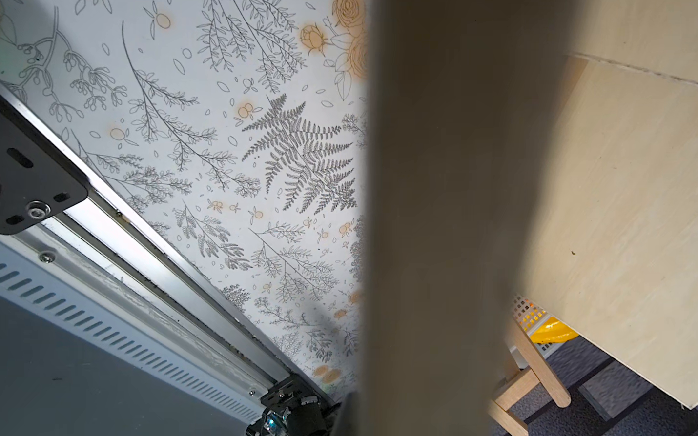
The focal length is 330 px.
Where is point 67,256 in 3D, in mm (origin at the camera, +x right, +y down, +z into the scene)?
(-245, 31, 307)

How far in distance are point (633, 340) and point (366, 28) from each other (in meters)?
0.472

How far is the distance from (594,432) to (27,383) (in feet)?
3.271

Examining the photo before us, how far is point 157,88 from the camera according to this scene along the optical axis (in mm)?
261

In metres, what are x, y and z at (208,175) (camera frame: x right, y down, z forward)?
(-0.129, -0.037, 0.316)

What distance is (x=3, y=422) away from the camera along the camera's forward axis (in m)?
0.388

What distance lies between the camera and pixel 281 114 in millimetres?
308

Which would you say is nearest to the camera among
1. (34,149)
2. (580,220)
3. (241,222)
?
(34,149)

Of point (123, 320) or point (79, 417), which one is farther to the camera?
point (79, 417)

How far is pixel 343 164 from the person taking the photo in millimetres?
366

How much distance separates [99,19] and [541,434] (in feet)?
3.261

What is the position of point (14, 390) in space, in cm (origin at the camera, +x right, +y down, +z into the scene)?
(-34.5, 16.8, 37.0)

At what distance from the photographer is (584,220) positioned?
38.9 cm

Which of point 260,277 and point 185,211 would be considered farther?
point 260,277

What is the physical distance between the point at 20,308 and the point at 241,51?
0.296m

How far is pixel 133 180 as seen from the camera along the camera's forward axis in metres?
0.294

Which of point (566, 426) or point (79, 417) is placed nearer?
point (79, 417)

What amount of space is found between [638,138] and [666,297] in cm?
17.9

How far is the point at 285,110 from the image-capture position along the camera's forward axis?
0.308m

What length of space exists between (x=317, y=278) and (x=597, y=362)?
0.792m

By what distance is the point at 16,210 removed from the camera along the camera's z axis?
26.2 centimetres

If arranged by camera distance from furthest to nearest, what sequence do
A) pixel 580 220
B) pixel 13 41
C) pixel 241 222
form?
1. pixel 580 220
2. pixel 241 222
3. pixel 13 41

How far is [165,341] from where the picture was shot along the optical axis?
0.414m
